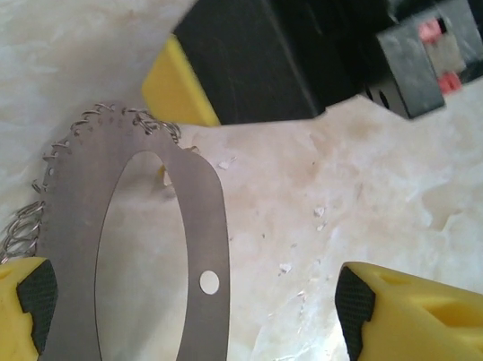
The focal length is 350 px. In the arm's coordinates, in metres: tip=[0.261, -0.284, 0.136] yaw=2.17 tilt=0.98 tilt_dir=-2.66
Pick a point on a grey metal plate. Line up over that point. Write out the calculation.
Grey metal plate: pixel (83, 176)
Spot straight below the gripper: (159, 313)
Offset right in the picture ≈ -0.049 m
Offset up in the picture ≈ 0.068 m
Picture right, in the arm's axes = (cos(yaw), sin(yaw)) = (cos(2.17), sin(2.17)) = (-0.564, 0.826)
Picture up, in the arm's axes = (-sin(yaw), cos(yaw)) = (-0.826, -0.564)
Move = offset right * picture right + offset up * picture up = -0.049 * (-0.564, 0.826) + 0.068 * (-0.826, -0.564) = (-0.029, -0.079) m
New position = tip + move = (0.261, -0.284) + (-0.029, -0.079) = (0.232, -0.363) m
Distance to move = sqrt((-0.029)^2 + (-0.079)^2) = 0.084 m
Already lined up (within 0.02 m)? 0.084 >= 0.02, so no
